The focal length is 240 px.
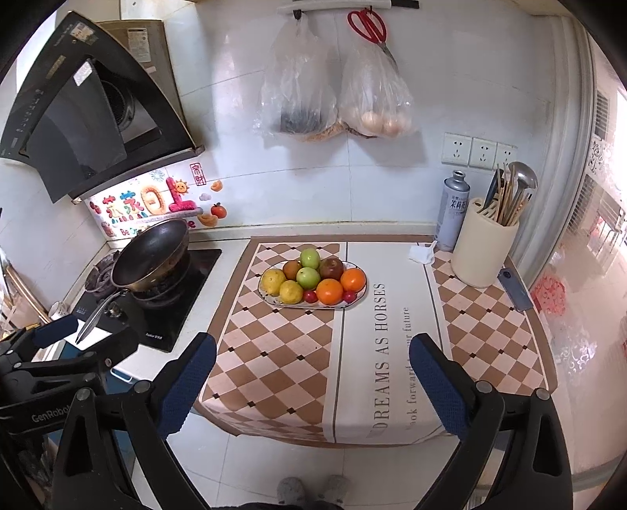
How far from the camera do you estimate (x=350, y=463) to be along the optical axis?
0.827m

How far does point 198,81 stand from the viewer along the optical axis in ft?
1.496

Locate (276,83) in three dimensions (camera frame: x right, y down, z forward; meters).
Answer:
(-0.072, -0.373, 0.385)

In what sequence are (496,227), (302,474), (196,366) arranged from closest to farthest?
(196,366), (496,227), (302,474)

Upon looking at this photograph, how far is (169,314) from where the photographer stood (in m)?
0.605

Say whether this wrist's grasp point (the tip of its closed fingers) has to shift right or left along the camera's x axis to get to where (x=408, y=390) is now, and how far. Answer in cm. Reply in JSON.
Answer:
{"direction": "right", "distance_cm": 18.7}

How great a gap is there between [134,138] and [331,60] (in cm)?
58.3

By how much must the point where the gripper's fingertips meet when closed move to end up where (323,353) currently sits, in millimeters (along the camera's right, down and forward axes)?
(24, 147, 359)

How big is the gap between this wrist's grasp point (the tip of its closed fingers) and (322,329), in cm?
41.7

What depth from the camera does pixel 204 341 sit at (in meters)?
0.100

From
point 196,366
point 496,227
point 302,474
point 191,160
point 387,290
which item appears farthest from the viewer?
point 302,474

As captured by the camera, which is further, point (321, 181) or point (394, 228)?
point (394, 228)

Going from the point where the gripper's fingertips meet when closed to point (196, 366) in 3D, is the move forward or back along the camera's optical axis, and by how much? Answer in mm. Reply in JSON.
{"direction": "back", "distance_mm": 38}

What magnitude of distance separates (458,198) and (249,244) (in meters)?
0.665

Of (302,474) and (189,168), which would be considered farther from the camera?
(302,474)

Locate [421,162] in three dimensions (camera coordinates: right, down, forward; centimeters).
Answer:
(30.1, -28.5, 57.1)

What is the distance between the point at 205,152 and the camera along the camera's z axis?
618 mm

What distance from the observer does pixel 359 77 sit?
385 mm

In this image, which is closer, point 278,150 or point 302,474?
point 278,150

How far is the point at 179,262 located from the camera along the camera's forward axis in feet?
2.047

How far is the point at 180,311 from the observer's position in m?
0.612

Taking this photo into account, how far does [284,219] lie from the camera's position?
0.772 metres

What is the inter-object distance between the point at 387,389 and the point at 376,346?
0.332 feet

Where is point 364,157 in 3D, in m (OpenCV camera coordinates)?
(0.140, -0.292, 0.591)

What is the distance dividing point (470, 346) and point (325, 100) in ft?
2.071

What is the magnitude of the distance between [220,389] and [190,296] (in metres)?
0.317

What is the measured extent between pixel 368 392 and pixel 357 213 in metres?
0.513
